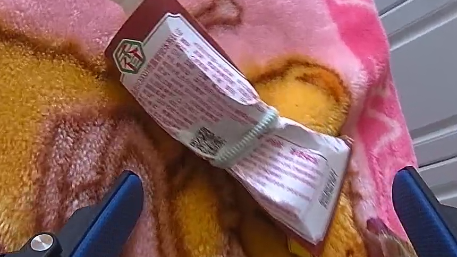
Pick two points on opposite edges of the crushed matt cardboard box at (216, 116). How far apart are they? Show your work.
Real size ≈ 3.6 cm
Edges: (189, 149), (247, 80)
Size in the image = sqrt((247 - 189)^2 + (149 - 80)^2) = 90 px
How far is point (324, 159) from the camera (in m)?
0.13
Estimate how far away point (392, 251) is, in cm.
17.7
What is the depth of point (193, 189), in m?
0.13
